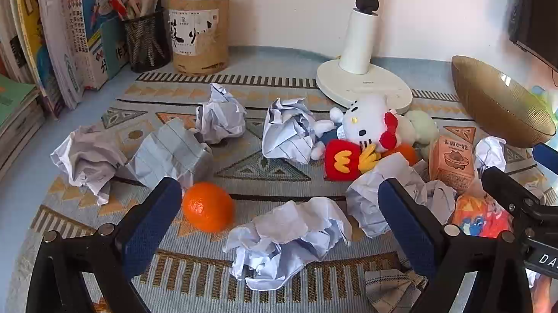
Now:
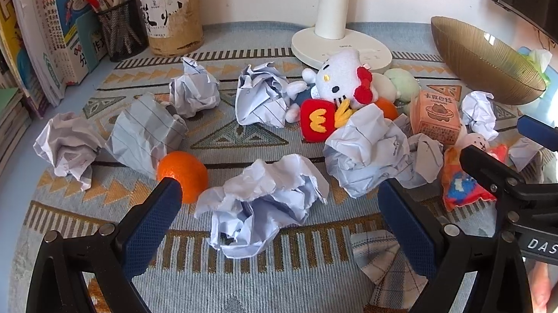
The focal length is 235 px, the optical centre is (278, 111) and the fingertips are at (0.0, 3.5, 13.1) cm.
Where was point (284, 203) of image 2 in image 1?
[309, 242]
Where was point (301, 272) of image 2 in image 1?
[317, 304]
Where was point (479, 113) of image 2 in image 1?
[491, 158]
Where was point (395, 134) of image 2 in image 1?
[415, 181]
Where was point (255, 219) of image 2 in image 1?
[281, 256]
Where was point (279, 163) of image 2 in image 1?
[308, 204]
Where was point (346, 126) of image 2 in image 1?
[372, 172]
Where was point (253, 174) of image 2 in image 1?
[285, 216]
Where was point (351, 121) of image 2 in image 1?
[377, 168]
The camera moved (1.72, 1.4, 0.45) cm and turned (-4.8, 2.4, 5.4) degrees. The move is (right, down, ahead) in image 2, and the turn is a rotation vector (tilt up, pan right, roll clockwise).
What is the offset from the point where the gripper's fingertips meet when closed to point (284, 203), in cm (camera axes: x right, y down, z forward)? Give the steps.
Same point in image 1: (309, 242)
Lens distortion: too large to triangulate
Estimated depth ≈ 12.8 cm
Right of the camera ≈ 0.4 cm
Down from the camera ≈ 5.3 cm
Offset = (right, down, depth) - fingertips = (0.4, 5.3, 12.8) - (0.0, 3.5, 13.1) = (0.4, 1.8, -0.3) cm
Between the fingers? maybe
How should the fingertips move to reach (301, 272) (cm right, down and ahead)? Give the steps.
Same point in image 1: (317, 304)
Lens distortion: too large to triangulate
Estimated depth ≈ 12.1 cm
Right of the camera ≈ 1.5 cm
Down from the camera ≈ 10.0 cm
Offset = (right, down, depth) - fingertips = (1.5, 10.0, 12.1) - (0.0, 3.5, 13.1) = (1.5, 6.5, -1.0) cm
Between the fingers? no
